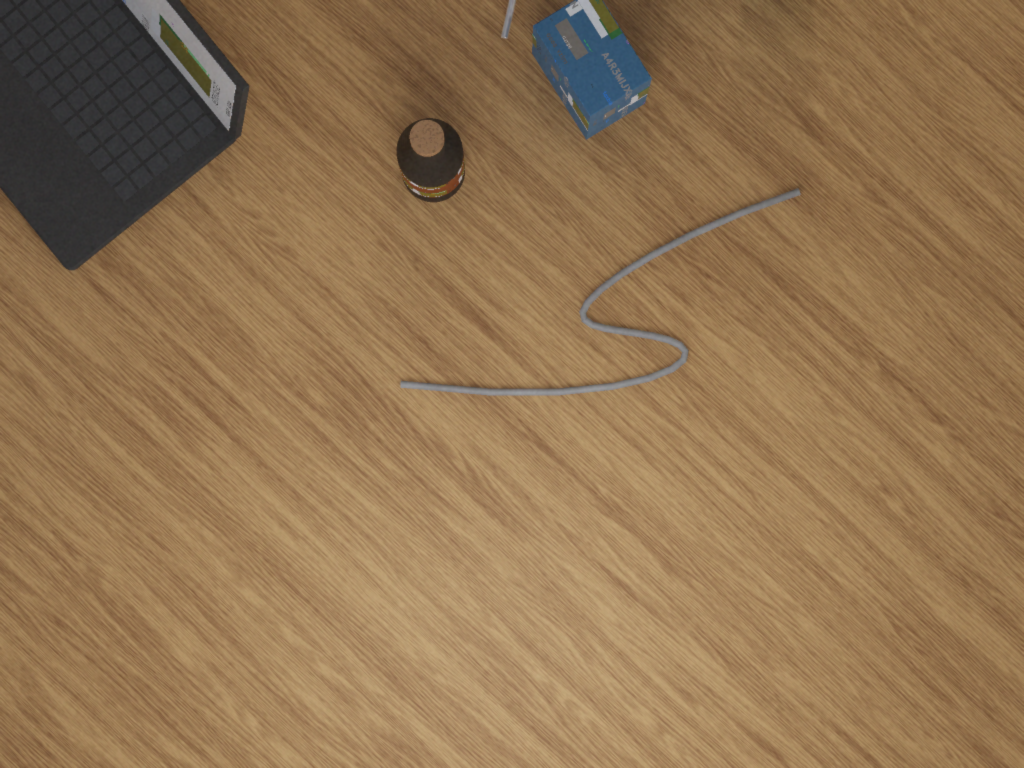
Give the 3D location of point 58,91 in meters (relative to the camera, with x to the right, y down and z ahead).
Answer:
(-0.426, -0.275, 3.000)

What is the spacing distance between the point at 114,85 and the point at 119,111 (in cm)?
2.5

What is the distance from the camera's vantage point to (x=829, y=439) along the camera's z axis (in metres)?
2.992

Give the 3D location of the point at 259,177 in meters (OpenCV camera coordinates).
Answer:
(-0.238, -0.194, 3.007)

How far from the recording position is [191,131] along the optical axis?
2996mm

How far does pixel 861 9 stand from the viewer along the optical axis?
118.76 inches

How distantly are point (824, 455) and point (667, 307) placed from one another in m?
0.202

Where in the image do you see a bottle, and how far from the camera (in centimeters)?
(431, 159), 281.3 centimeters

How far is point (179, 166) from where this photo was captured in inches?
117.93

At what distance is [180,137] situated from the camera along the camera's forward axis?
2.996 m

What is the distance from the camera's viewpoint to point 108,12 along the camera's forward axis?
9.857 ft

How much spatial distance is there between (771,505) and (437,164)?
462 mm

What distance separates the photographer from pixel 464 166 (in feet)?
9.699

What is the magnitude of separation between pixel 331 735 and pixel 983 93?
859 mm

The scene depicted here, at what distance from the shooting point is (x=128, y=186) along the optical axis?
299.3 centimetres
